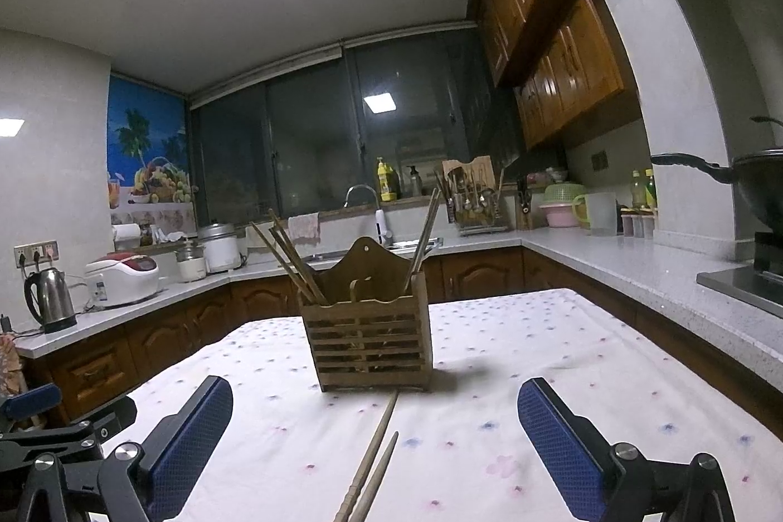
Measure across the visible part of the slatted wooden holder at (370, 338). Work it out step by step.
True span: about 18.9 cm
Opposite edges: (357, 240), (371, 386)
Span in pixels = sqrt((371 - 357)^2 + (386 - 240)^2) = 147 px
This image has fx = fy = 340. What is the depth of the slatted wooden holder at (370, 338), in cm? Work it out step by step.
Depth = focal length * true span / span in pixels = 340 * 18.9 / 147 = 43.7 cm
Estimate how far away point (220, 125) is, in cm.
231.6
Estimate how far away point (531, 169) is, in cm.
188.6
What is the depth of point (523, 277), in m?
1.383
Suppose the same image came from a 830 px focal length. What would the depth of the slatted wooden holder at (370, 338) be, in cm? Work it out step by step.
Depth = focal length * true span / span in pixels = 830 * 18.9 / 147 = 106.7 cm
